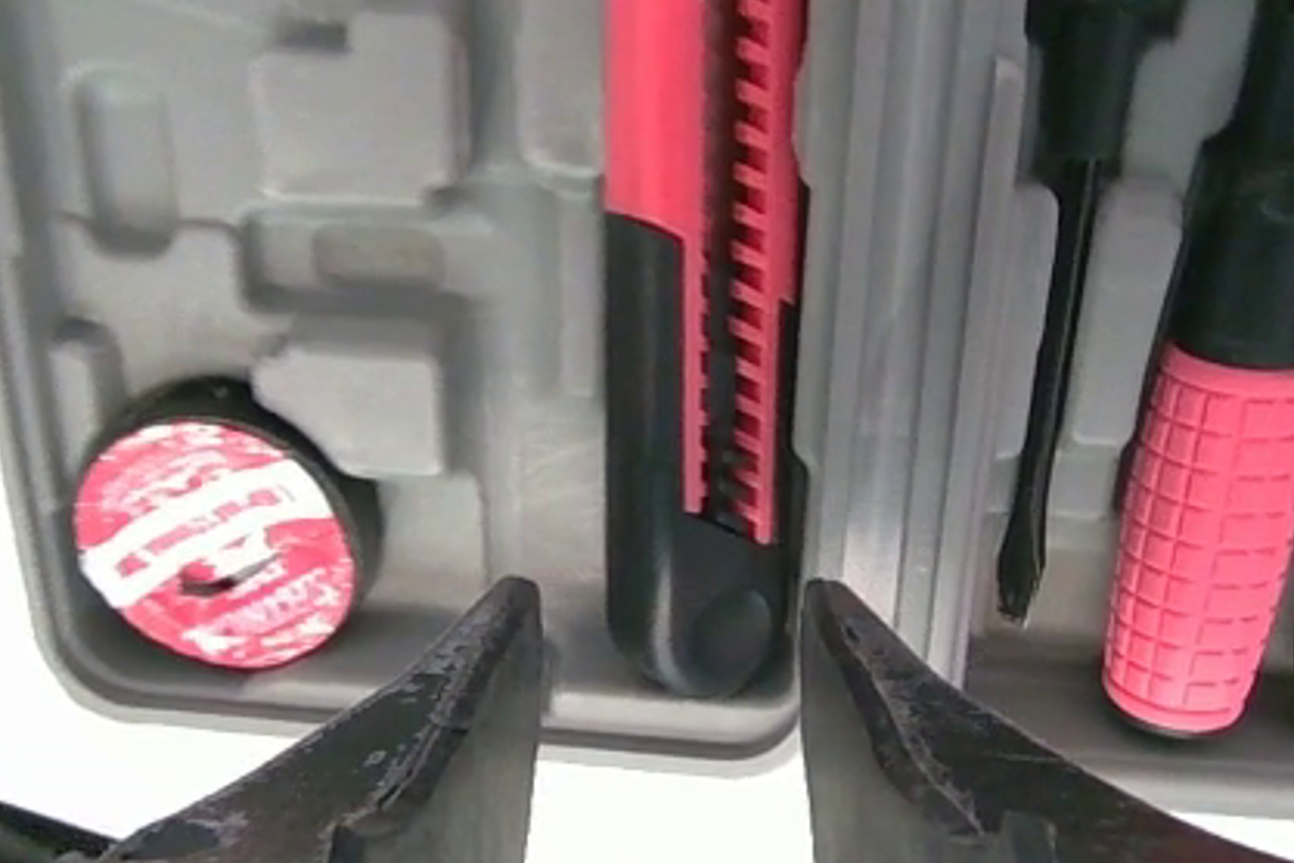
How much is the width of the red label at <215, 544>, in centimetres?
Roughly 4.3 centimetres.

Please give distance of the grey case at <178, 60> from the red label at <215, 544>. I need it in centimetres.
Roughly 6.9 centimetres.

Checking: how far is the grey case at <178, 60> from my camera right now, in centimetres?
Roughly 16.3 centimetres.

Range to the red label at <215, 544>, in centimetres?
Roughly 18.1 centimetres.

